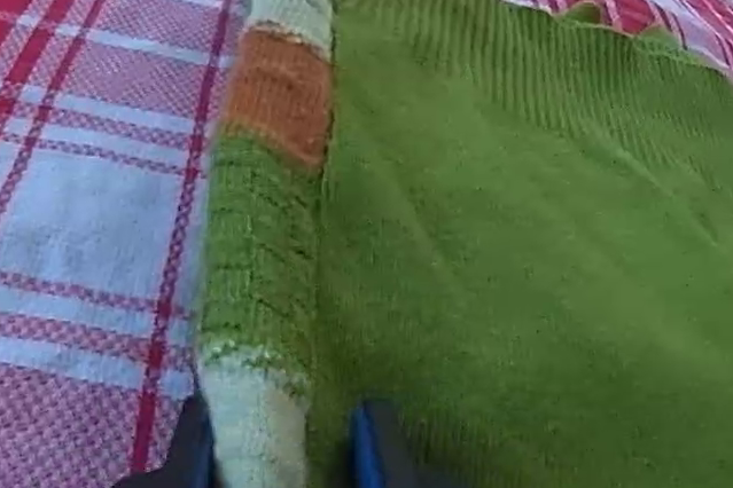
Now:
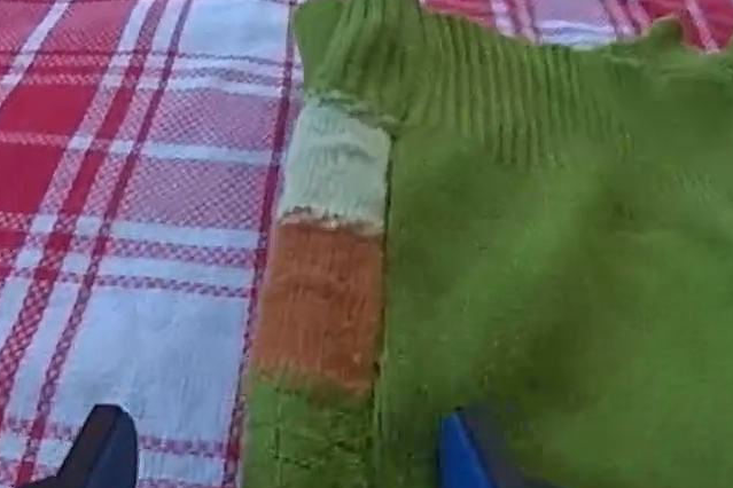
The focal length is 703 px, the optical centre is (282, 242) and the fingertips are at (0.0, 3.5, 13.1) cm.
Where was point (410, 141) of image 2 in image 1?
[353, 29]
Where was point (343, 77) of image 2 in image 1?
out of view
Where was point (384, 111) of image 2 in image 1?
out of view
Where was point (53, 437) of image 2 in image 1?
out of view
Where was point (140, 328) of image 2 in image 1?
[77, 190]
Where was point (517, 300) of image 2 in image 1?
[444, 203]
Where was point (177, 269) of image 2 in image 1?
[115, 142]
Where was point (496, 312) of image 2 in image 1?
[422, 206]
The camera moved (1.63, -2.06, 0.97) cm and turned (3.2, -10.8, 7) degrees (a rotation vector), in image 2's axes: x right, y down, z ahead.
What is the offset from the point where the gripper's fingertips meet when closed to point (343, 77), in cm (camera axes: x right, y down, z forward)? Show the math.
In image 1: out of view, so can't triangulate
Depth: about 17.5 cm
Right of the camera = (x - centre x) * depth / focal length = (343 - 282) * 17.5 / 703 = 1.5 cm
Down from the camera = (y - centre y) * depth / focal length = (77 - 242) * 17.5 / 703 = -4.1 cm
From the fingertips = (right, down, depth) - fingertips = (1.5, -4.1, 17.5) - (0.0, 3.5, 13.1) = (1.5, -7.6, 4.4) cm
Between the fingers? no
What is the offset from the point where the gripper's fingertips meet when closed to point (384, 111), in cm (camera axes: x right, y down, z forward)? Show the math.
In image 1: out of view, so can't triangulate
Depth: about 17.0 cm
Right of the camera = (x - centre x) * depth / focal length = (384 - 282) * 17.0 / 703 = 2.5 cm
Down from the camera = (y - centre y) * depth / focal length = (111 - 242) * 17.0 / 703 = -3.2 cm
From the fingertips = (right, down, depth) - fingertips = (2.5, -3.2, 17.0) - (0.0, 3.5, 13.1) = (2.5, -6.7, 3.9) cm
Between the fingers? no
